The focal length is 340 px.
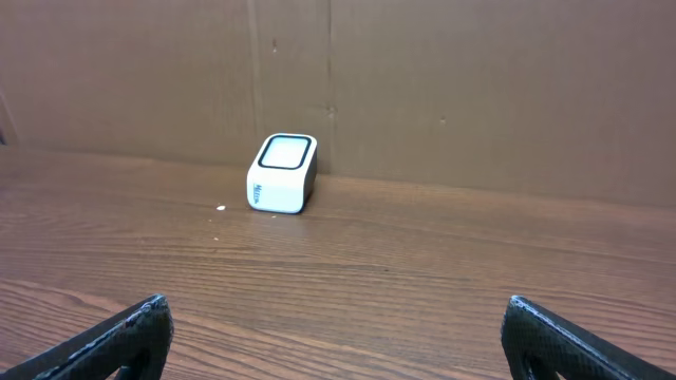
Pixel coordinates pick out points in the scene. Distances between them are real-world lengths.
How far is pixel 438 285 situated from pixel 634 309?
194 mm

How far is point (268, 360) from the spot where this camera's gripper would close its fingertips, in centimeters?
23.4

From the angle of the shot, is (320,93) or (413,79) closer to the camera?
(413,79)

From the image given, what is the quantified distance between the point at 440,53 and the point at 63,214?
0.632m

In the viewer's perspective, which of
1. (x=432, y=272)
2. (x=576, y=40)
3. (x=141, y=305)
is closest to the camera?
(x=141, y=305)

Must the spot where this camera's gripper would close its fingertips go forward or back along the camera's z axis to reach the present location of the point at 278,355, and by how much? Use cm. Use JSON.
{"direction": "forward", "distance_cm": 20.2}

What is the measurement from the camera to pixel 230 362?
0.950 feet

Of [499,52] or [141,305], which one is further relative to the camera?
[499,52]

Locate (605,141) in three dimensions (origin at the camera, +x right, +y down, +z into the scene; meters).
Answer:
(0.422, -0.073, 0.529)

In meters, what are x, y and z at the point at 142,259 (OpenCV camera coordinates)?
(-0.237, 0.087, 0.418)

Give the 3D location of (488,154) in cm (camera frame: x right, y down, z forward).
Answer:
(26.0, -5.8, 57.9)

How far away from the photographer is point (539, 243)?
45.1cm

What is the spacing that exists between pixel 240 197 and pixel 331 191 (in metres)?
0.153

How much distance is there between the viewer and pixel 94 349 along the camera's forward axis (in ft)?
0.217

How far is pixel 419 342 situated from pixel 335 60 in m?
0.451

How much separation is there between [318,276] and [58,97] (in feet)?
2.446

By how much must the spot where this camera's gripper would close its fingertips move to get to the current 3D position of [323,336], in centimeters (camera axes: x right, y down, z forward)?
(-1.0, 10.2, 22.1)

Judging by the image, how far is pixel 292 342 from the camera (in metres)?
0.309

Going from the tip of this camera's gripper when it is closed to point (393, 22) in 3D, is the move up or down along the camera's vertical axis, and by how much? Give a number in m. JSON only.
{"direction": "up", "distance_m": 0.294}

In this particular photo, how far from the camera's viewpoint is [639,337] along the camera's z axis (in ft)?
1.033

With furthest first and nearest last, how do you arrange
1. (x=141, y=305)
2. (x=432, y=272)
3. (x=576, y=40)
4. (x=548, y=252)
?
(x=576, y=40) → (x=548, y=252) → (x=432, y=272) → (x=141, y=305)

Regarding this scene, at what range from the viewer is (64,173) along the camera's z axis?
66.4 cm

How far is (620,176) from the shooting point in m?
0.544

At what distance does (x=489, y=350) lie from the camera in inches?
11.86

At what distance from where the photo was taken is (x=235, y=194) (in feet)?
1.898

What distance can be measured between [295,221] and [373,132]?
0.728 feet

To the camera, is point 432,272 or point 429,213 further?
point 429,213
